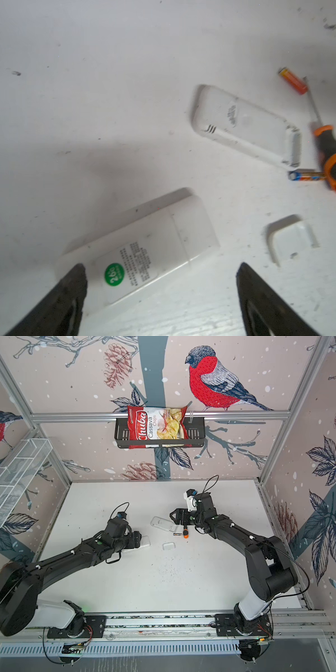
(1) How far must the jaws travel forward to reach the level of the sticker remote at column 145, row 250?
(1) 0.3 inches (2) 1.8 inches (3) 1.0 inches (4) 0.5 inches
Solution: (2)
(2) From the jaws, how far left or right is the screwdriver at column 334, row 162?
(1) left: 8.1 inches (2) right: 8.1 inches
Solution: (2)
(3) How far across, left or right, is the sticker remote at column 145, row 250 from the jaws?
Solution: Left: 0.4 inches.
